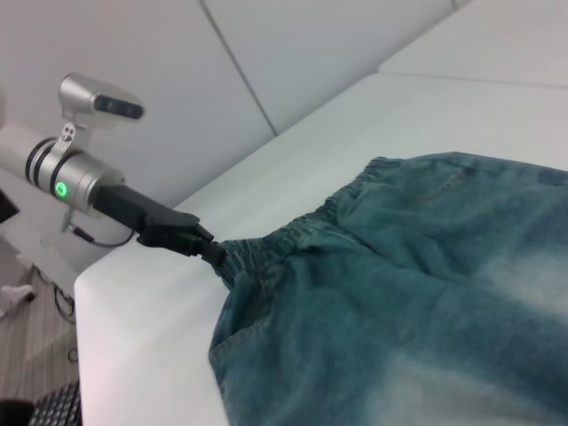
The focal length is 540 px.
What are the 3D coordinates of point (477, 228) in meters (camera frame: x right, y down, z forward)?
(0.155, 0.012, 0.449)

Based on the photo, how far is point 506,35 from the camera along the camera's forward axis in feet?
2.487

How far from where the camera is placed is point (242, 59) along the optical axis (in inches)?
33.23

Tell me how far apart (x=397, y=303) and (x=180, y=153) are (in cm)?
54.7

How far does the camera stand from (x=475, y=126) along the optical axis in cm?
59.3

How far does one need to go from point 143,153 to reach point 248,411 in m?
0.539

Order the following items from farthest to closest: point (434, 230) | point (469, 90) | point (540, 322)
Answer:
point (469, 90) > point (434, 230) > point (540, 322)

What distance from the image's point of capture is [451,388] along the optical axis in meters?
0.339

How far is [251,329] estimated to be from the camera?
1.615 ft

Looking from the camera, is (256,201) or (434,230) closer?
(434,230)

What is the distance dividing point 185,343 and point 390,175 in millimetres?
272

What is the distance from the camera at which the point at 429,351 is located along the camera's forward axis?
369 mm

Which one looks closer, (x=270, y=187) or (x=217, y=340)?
(x=217, y=340)

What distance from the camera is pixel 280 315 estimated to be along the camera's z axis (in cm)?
48.8

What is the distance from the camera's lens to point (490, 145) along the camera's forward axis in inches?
21.51

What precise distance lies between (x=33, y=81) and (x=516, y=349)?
0.683 metres

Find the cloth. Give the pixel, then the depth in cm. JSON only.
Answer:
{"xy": [426, 303], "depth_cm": 40.0}

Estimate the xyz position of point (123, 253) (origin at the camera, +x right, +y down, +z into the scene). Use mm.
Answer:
(-257, 61, 836)
